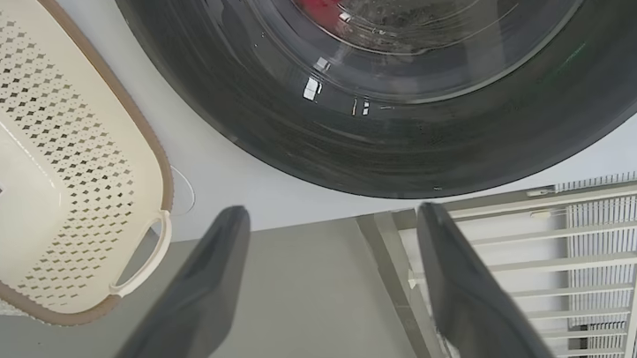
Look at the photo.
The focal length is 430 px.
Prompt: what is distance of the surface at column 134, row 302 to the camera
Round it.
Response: 63cm

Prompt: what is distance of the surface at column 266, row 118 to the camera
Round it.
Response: 43cm

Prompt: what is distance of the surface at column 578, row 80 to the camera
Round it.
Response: 36cm

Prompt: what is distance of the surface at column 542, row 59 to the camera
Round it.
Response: 37cm

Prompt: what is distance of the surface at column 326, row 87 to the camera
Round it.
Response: 44cm

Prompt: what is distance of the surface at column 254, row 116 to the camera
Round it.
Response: 43cm

